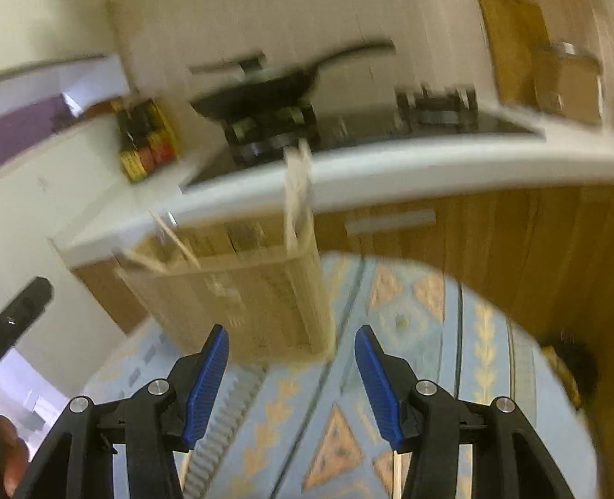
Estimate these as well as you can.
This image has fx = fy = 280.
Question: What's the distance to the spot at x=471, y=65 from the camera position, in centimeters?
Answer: That's 70.8 cm.

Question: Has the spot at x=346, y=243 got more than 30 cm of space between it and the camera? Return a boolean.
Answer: True

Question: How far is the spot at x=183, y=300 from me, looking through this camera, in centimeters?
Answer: Maybe 23.2 cm.

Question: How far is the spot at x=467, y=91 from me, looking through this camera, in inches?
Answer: About 21.8 in.

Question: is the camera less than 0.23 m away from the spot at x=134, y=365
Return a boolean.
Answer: False

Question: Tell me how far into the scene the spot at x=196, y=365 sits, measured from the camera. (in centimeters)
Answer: The camera is 8.4 cm from the spot at x=196, y=365.

